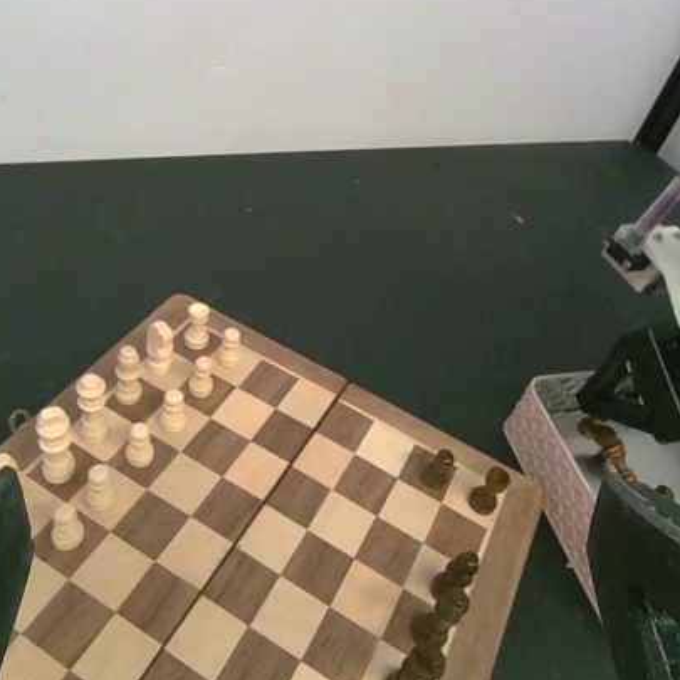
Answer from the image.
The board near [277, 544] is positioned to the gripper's left.
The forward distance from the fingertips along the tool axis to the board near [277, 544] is 19.0cm.
